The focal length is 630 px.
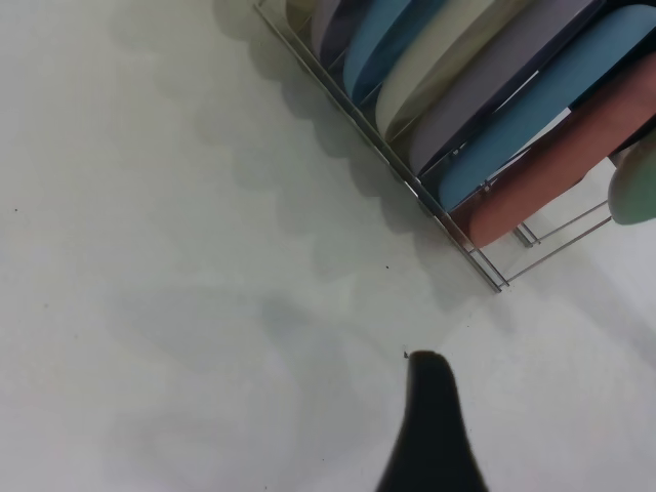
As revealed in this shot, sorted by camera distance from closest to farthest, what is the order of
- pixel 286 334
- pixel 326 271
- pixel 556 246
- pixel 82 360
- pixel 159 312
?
pixel 82 360
pixel 159 312
pixel 286 334
pixel 326 271
pixel 556 246

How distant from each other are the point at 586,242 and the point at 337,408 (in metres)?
0.37

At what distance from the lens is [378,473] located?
351 mm

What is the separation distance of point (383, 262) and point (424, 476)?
34.9 centimetres

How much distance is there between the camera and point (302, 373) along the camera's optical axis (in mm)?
351

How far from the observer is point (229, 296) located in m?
0.35

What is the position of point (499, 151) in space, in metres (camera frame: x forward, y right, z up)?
(0.385, 0.100, 0.063)

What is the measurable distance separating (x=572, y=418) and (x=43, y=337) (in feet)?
1.22

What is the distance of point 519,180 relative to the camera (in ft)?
1.34

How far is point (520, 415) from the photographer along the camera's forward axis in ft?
1.45

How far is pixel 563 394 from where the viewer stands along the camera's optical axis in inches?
18.97

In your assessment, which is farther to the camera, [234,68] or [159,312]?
[234,68]

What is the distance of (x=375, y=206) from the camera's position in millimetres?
455

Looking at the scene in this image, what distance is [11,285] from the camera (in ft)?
0.93

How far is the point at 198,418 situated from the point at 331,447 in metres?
0.08

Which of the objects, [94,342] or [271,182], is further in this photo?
[271,182]

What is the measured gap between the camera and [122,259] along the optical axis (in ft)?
1.05

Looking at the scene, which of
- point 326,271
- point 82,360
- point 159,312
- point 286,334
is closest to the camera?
point 82,360

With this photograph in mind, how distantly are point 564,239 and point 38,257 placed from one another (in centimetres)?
46.3

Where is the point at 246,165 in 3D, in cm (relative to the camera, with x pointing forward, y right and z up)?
(40.0, -5.6, 5.6)

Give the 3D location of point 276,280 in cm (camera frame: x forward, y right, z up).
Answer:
(37.1, -3.5, -1.6)

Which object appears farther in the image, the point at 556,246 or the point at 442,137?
the point at 556,246

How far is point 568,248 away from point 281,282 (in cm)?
33.5
